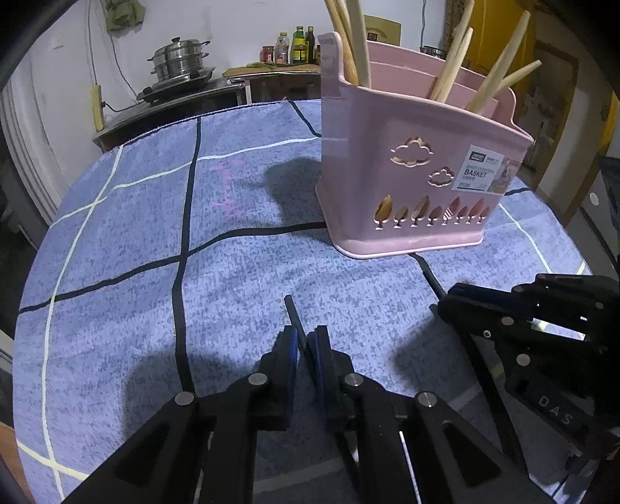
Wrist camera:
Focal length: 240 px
1. Next: pixel column 452, row 143 or pixel column 170, row 180, which is closer to the camera?
pixel column 452, row 143
2. the depth at pixel column 256, row 87 (inches)? Just the number.
38
3. Determine whether pixel column 224, row 195 is positioned at a distance of less than 5.8 inches from the camera.
no
4. Length of the straight line joining pixel column 224, row 195 and pixel column 353, row 328 (inches)? Just the number.
6
5. Say the depth of pixel column 353, row 328. (in inches) Just the number.
5
6. Work out how far pixel column 146, row 266 is from the camera's viewpoint. (in inches) Just the number.
6
7. From the camera, how far is pixel column 125, row 185 (inches)? Just the number.
9
